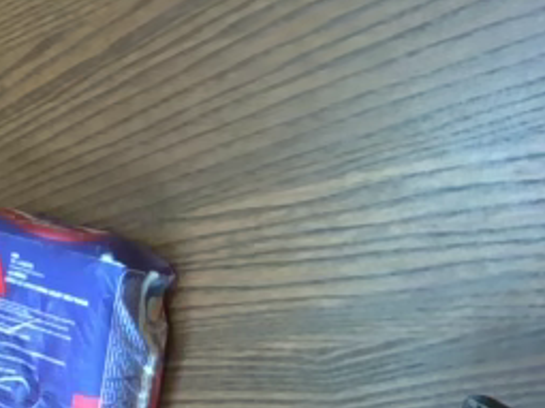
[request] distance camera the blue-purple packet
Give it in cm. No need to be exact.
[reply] 30 centimeters
